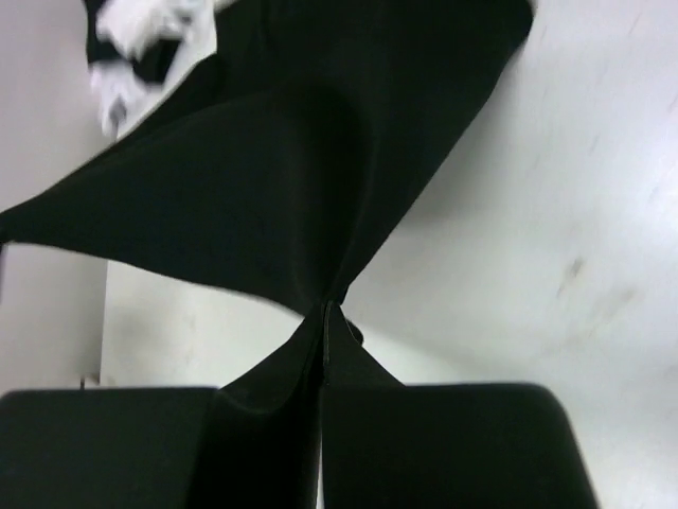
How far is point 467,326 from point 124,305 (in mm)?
582

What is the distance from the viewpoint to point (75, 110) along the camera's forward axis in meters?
0.728

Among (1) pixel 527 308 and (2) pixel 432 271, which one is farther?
(2) pixel 432 271

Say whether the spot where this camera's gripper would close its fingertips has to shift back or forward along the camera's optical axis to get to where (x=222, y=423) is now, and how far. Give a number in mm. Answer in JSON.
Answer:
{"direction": "back", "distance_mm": 113}

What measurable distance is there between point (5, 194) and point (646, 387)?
847 millimetres

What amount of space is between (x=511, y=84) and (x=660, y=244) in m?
0.143

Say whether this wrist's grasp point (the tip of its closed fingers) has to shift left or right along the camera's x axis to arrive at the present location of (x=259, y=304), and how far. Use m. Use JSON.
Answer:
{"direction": "left", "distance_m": 0.085}

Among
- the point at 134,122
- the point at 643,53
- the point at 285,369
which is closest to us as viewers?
the point at 285,369

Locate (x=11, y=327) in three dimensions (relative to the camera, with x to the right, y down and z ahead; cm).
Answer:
(-54.1, 11.3, 67.4)

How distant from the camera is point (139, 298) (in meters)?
0.643

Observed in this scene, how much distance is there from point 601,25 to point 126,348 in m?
0.712

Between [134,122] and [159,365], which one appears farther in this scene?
[134,122]

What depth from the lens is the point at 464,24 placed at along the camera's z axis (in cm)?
29.3

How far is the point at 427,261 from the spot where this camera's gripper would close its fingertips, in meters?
0.195

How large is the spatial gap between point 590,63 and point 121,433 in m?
0.320

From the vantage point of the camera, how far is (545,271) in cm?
27.4

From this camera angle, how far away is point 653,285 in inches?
9.31

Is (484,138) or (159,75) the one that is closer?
(484,138)

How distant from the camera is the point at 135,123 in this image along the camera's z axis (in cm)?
67.8

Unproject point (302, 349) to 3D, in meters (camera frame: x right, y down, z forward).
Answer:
(-0.009, 0.022, 0.101)

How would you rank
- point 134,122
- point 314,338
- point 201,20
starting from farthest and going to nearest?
1. point 134,122
2. point 201,20
3. point 314,338

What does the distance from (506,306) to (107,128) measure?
2.332 feet

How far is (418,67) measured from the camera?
293mm

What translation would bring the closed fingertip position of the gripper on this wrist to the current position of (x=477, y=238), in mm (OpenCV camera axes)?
(105, -34, 155)

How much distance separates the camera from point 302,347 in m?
0.102

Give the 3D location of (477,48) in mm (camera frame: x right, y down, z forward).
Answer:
(95, -147, 289)

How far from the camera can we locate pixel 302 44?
1.325 feet
